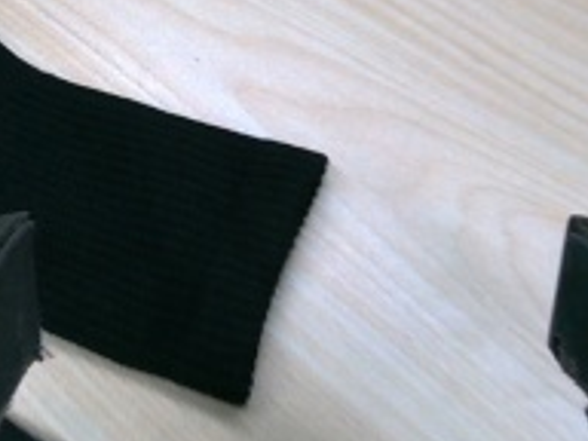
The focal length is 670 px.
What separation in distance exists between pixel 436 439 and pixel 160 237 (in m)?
0.09

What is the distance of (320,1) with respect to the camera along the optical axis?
22.0 cm

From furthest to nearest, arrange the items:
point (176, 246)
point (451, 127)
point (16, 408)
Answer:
1. point (451, 127)
2. point (176, 246)
3. point (16, 408)

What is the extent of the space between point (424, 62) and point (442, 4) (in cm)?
2.5

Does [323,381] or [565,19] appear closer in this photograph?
[323,381]

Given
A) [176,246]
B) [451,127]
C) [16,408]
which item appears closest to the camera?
[16,408]

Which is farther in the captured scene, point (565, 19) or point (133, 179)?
point (565, 19)

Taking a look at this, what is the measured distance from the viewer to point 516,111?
0.666 feet

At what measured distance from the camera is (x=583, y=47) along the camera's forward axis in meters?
0.21

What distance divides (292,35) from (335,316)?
9.4cm

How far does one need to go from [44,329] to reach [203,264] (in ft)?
0.15

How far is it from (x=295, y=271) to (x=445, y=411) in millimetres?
50

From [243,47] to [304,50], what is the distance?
19 mm

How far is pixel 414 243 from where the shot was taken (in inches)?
7.21

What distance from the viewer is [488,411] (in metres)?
0.16

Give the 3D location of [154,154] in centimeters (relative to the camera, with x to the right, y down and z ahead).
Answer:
(-4.1, -1.9, 19.1)

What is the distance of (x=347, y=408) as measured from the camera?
0.16 meters

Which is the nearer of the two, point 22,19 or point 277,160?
point 277,160

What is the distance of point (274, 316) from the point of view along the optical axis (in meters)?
0.17

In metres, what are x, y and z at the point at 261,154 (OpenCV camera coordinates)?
(-0.010, -0.019, 0.192)

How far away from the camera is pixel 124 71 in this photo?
20.5 cm

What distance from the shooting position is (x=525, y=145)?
0.649 ft

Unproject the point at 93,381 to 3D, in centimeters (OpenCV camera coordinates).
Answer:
(-5.0, 4.0, 16.3)
